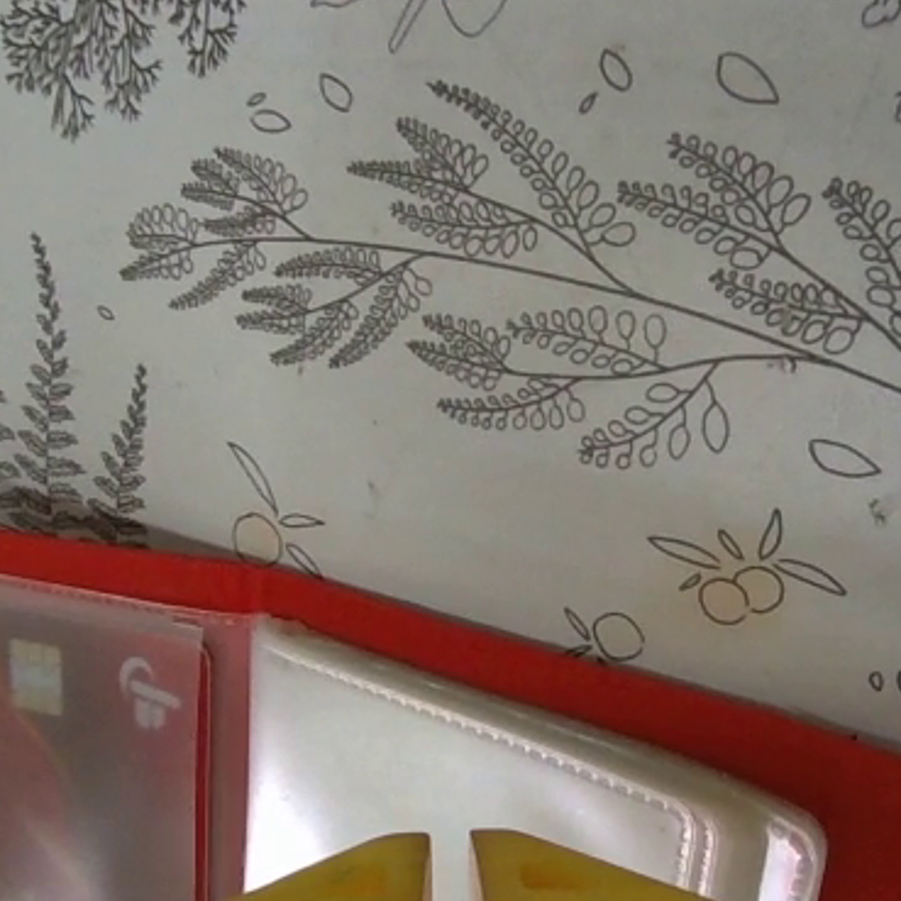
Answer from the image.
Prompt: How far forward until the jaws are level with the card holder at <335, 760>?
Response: 2.9 centimetres

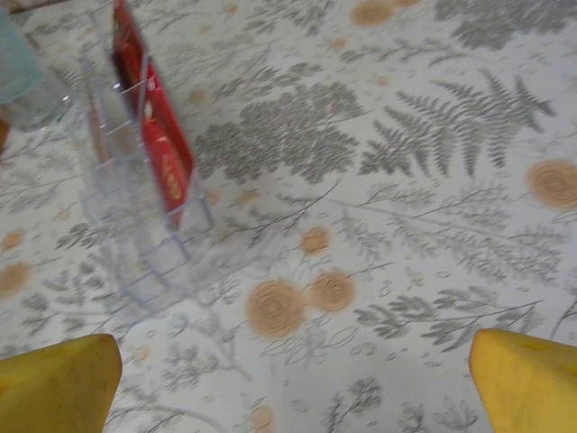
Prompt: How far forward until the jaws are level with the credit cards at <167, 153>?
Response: 12.2 centimetres

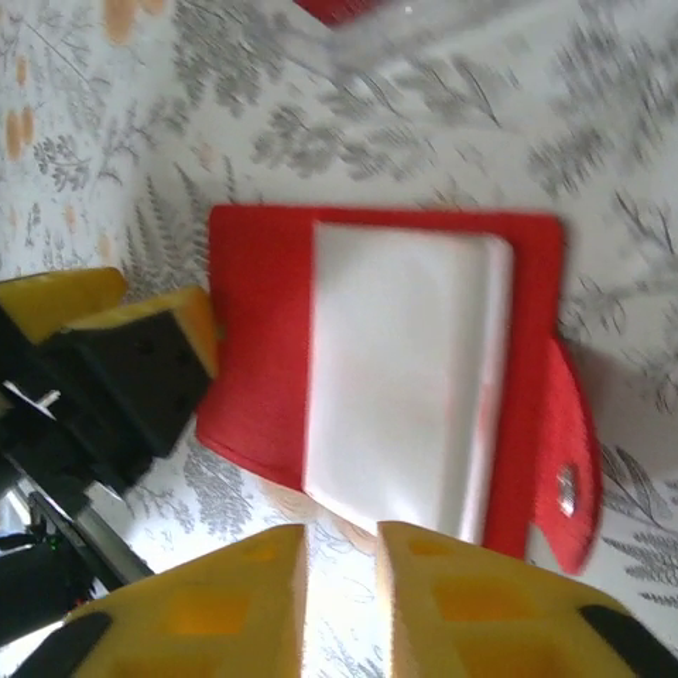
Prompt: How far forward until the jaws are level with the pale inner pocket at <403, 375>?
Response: 7.3 centimetres

